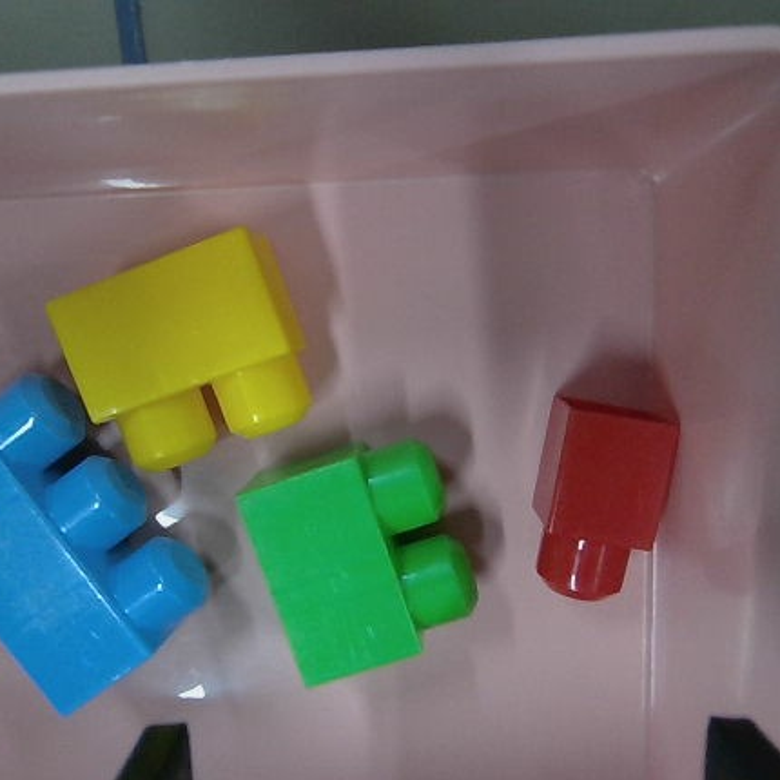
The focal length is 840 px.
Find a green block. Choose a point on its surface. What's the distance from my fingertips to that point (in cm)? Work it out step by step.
Where the fingertips would meet: pixel (443, 739), depth: about 16.0 cm
Green block: pixel (360, 590), depth: about 24.9 cm
Ahead = object depth - fingertip depth = 24.9 - 16.0 = 8.9 cm
Right of the fingertips: about -1.8 cm
Down from the fingertips: about -1.2 cm
Distance = sqrt(ahead^2 + right^2 + down^2) = sqrt(8.9^2 + (-1.8)^2 + (-1.2)^2) = 9.2 cm
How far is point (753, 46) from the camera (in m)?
0.152
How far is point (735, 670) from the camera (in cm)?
20.7
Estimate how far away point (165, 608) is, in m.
0.255
